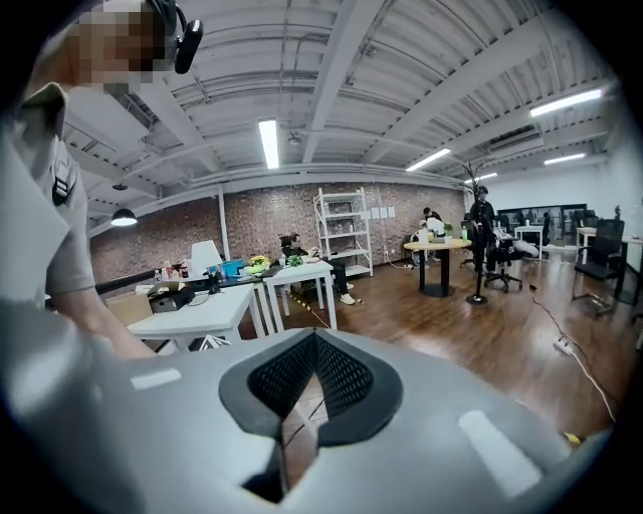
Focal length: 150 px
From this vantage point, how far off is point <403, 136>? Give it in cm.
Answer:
About 213.6 cm.
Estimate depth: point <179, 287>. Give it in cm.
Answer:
About 76.4 cm.
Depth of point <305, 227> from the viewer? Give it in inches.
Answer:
About 139.9 in.
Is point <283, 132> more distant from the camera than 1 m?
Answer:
Yes.
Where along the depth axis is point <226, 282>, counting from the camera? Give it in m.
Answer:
About 1.273 m.
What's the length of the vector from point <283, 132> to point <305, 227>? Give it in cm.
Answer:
About 205.2 cm.
